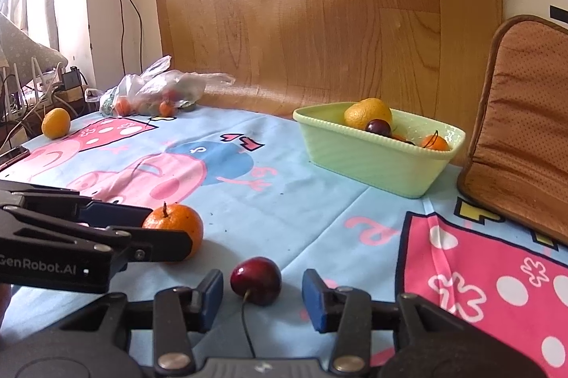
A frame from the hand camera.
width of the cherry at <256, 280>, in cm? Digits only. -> 2.6
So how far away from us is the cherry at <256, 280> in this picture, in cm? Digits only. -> 14.5
